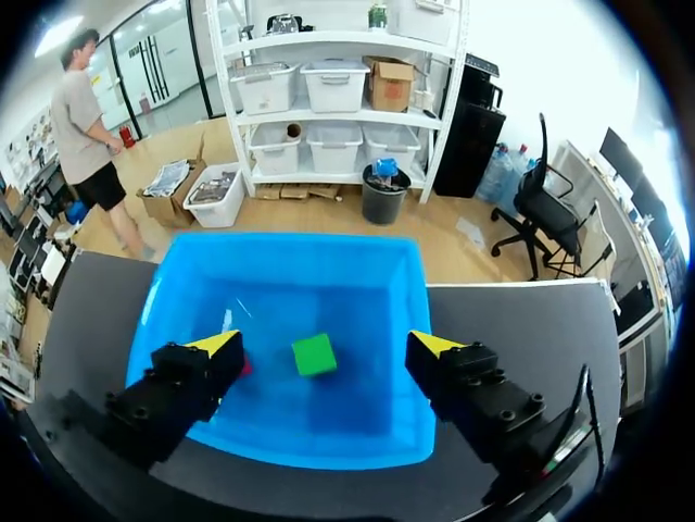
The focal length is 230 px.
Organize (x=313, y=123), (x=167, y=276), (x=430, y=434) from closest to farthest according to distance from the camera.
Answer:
1. (x=430, y=434)
2. (x=167, y=276)
3. (x=313, y=123)

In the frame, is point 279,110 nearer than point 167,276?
No

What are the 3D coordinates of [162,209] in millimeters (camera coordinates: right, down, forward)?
(-1094, -284, 1140)

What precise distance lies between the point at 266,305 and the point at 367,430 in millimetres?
152

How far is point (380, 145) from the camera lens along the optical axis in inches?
43.13

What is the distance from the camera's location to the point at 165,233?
1.267 meters

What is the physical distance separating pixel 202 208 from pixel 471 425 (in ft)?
4.513

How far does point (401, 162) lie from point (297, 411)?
125.5 cm

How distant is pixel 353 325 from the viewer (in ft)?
0.684

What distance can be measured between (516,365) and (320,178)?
125.7cm

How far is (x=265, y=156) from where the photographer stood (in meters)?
1.181

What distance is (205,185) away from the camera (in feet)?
4.319

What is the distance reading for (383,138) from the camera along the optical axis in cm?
115.7

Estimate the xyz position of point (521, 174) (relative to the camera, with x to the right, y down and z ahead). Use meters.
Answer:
(1.274, -0.542, 1.107)

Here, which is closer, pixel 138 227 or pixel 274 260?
pixel 274 260

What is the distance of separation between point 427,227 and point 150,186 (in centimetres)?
178.5

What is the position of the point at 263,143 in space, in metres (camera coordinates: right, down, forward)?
(-0.416, -0.648, 1.186)

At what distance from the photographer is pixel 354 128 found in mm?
1176

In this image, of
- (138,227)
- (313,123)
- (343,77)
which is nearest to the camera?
(343,77)

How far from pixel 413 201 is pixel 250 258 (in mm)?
1342

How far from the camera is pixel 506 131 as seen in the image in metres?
1.169

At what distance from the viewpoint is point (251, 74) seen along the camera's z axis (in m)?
0.760

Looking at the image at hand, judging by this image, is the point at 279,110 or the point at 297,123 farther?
the point at 297,123
